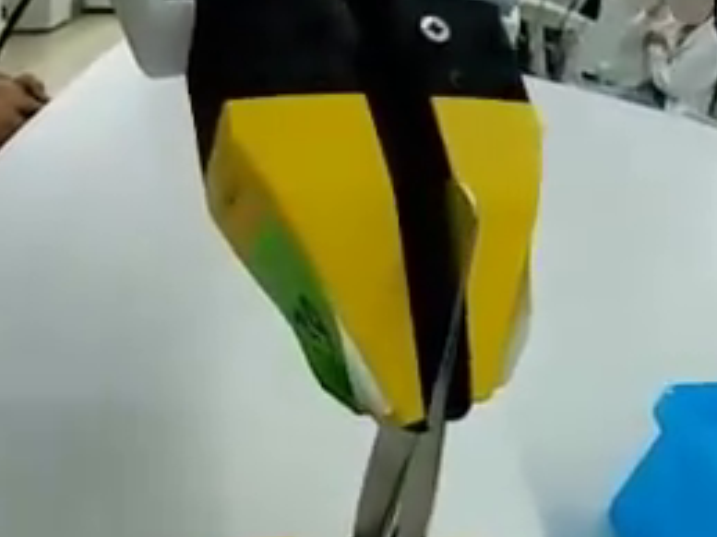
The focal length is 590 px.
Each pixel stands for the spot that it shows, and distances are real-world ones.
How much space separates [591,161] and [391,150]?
0.44 m

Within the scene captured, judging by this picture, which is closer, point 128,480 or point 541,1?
point 128,480

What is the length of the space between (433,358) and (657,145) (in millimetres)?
623

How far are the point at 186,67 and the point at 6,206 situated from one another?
0.24 meters

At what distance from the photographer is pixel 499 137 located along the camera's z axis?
88mm

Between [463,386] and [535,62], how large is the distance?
234.2 cm

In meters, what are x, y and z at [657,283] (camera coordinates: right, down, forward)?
(0.178, 0.008, 0.317)

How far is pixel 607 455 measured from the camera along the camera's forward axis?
19.8cm

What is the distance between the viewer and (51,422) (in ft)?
0.55

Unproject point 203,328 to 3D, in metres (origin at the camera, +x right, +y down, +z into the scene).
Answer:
(-0.060, 0.023, 0.221)

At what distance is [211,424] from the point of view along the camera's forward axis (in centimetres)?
18.3

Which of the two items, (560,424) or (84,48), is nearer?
(560,424)

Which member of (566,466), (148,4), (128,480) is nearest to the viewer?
(148,4)

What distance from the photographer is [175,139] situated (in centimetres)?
36.7

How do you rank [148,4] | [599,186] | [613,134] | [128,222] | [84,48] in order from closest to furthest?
1. [148,4]
2. [128,222]
3. [599,186]
4. [613,134]
5. [84,48]

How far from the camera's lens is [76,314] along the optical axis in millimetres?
214

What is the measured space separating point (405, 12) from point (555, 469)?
16.3 centimetres

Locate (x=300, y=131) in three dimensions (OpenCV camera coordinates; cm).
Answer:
(-0.8, -1.8, 7.6)

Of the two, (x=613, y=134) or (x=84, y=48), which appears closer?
(x=613, y=134)

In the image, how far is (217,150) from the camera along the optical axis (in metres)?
0.08

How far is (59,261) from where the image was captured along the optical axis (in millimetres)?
240

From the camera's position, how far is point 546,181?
41.8 centimetres
